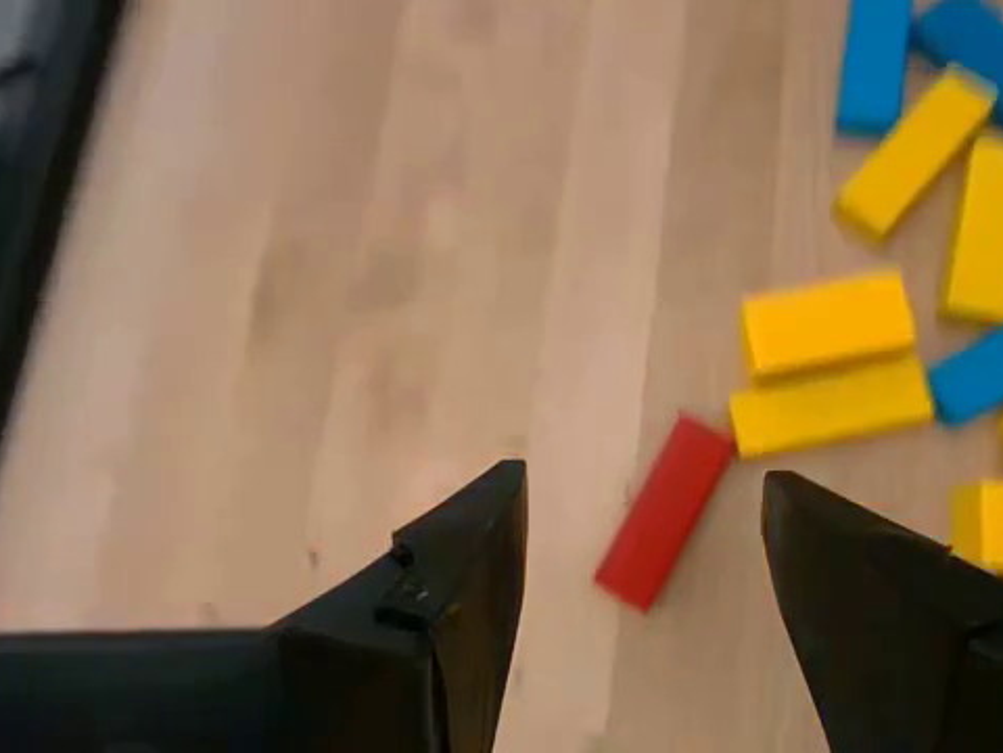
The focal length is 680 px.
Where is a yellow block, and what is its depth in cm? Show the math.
Pixel: (884, 187)
Endpoints: (852, 224), (979, 79)
Span in pixels = sqrt((979 - 852)^2 + (224 - 79)^2) = 193 px
Physical span ≈ 8.1 cm
Depth = focal length * physical span / span in pixels = 680 * 8.1 / 193 = 28.5 cm
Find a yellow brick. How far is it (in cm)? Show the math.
Pixel: (830, 323)
Endpoints: (746, 340), (910, 307)
Span in pixels = sqrt((910 - 746)^2 + (340 - 307)^2) = 167 px
Physical span ≈ 6.2 cm
Depth = focal length * physical span / span in pixels = 680 * 6.2 / 167 = 25.2 cm
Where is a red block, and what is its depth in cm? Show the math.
Pixel: (694, 457)
Endpoints: (620, 596), (710, 429)
Span in pixels = sqrt((710 - 620)^2 + (596 - 429)^2) = 190 px
Physical span ≈ 7.3 cm
Depth = focal length * physical span / span in pixels = 680 * 7.3 / 190 = 26.1 cm
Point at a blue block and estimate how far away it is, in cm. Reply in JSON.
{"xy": [983, 377], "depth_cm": 25.7}
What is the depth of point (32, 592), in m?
0.305
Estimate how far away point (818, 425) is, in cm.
26.0
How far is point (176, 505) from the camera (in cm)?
30.4
